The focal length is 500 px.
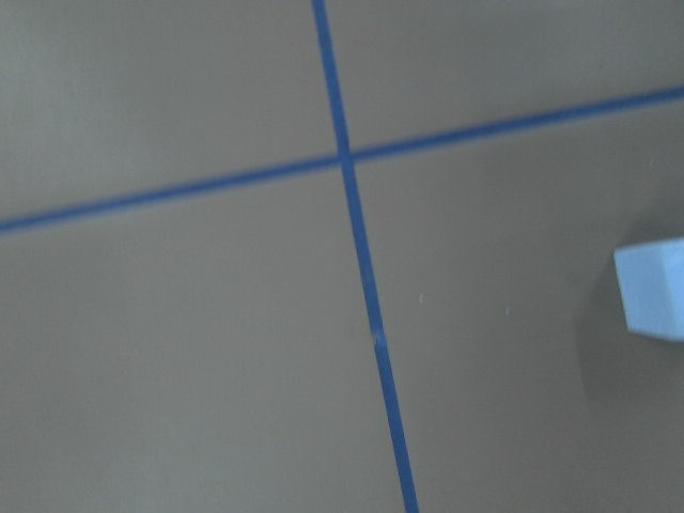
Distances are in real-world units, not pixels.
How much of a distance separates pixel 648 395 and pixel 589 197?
6.18 inches

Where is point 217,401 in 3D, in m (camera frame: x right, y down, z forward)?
(-0.096, 0.110, 0.381)

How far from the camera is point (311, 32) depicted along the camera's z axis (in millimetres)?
388

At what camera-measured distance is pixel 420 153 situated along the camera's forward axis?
1.259ft

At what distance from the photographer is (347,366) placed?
0.380 m

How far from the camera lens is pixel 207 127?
0.388m

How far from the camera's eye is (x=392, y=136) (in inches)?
15.15

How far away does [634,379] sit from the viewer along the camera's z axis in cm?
37.5

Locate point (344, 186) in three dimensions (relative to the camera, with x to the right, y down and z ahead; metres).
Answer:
(0.002, -0.056, 0.384)

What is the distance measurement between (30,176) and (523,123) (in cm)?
38.7

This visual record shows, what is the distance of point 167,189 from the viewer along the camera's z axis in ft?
1.270

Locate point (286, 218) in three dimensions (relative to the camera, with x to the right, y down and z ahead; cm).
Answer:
(-4.3, -3.1, 38.4)

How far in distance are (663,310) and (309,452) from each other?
0.881 ft

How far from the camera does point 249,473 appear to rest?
1.242ft

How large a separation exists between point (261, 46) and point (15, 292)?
272mm

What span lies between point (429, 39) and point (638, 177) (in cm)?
19.3

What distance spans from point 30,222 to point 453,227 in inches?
13.01

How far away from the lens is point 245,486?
0.378 meters
